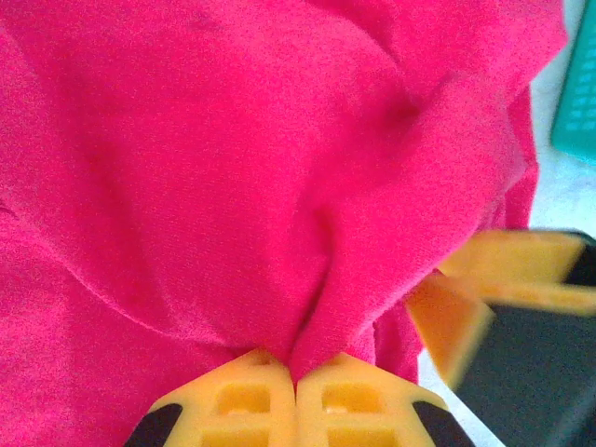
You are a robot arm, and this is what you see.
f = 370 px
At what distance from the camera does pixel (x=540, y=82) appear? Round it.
32 cm
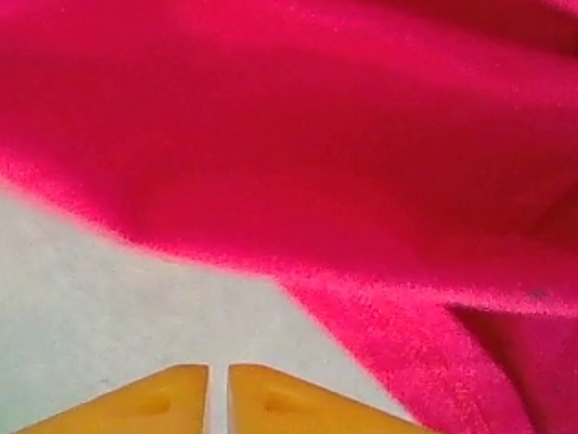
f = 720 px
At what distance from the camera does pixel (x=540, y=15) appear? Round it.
19 cm
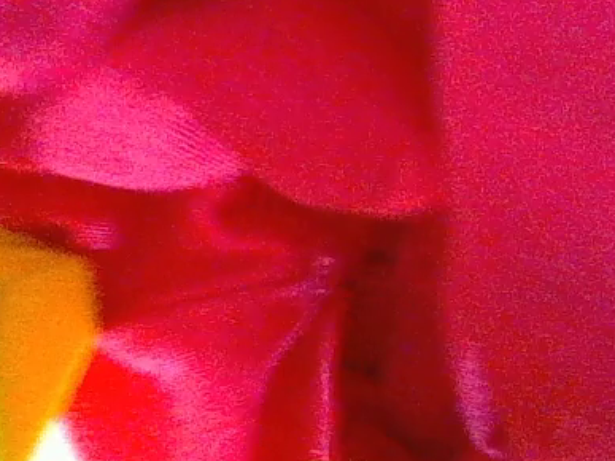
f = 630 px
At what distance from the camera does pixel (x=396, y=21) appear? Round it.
10 cm
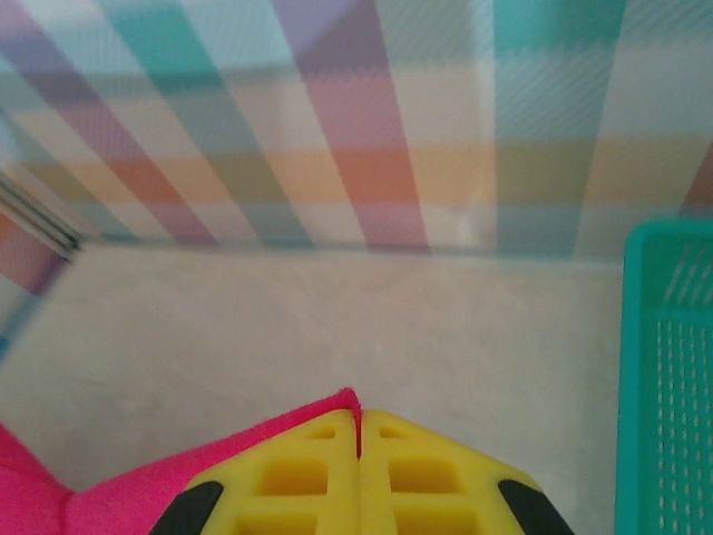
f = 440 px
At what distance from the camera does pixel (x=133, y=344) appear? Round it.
62 cm
